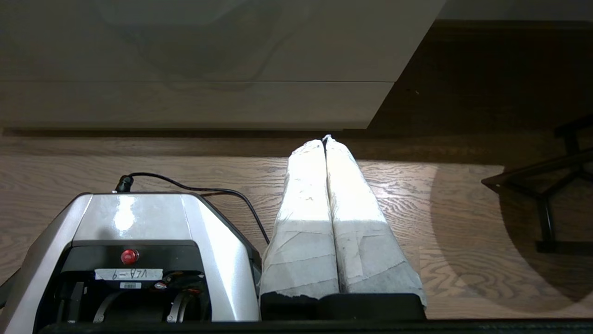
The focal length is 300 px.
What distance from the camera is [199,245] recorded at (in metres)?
0.543

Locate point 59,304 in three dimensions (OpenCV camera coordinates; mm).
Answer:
(-430, 244, 546)

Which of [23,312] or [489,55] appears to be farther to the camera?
[489,55]

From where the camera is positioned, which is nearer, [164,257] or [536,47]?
[164,257]

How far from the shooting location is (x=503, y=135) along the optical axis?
84.7cm

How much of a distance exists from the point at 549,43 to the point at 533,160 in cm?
39.8

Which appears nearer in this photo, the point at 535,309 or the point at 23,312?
the point at 23,312

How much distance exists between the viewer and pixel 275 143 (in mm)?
849

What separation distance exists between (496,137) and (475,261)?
352 millimetres

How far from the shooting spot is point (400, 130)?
2.783 feet

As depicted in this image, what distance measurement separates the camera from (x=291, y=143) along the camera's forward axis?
850 millimetres

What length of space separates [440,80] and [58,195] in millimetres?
1114

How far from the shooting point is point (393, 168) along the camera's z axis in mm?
821

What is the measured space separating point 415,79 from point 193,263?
0.773m

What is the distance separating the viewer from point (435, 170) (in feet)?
2.696

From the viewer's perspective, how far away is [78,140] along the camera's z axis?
836 mm

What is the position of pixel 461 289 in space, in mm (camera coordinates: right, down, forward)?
(409, 299, 748)

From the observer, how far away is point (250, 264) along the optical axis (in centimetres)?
57.2

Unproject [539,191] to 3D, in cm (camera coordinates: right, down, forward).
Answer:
(65.1, 6.0, 80.3)

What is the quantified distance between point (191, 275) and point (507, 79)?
100.4cm

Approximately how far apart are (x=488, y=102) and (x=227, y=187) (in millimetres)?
788
